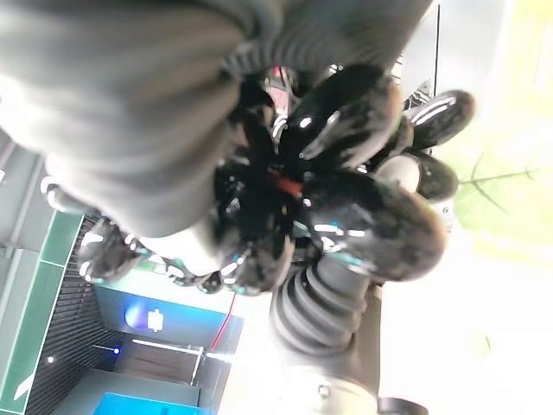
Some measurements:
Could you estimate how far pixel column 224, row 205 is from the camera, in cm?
8 centimetres
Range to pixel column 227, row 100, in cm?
6 centimetres
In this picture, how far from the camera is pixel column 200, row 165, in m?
0.06 metres
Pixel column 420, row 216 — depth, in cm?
7 centimetres
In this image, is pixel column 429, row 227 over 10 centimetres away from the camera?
no
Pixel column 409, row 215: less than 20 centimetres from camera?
yes
